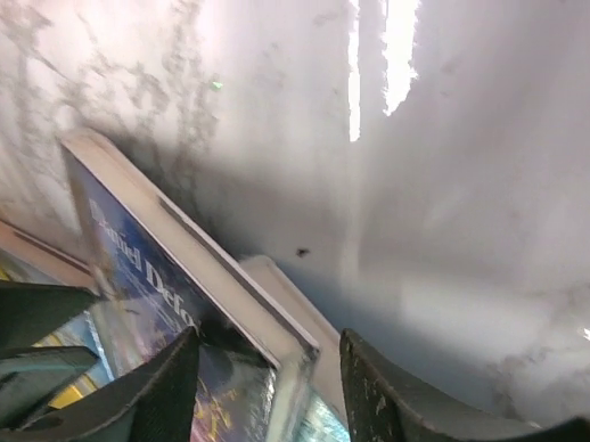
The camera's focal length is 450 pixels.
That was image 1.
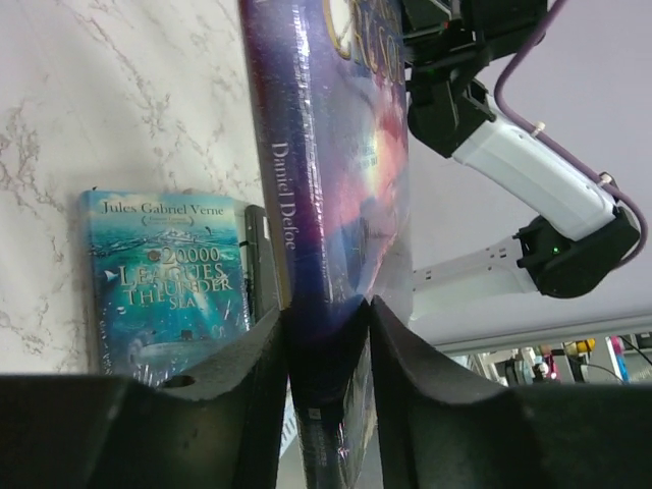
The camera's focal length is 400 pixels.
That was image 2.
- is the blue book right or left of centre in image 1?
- Left
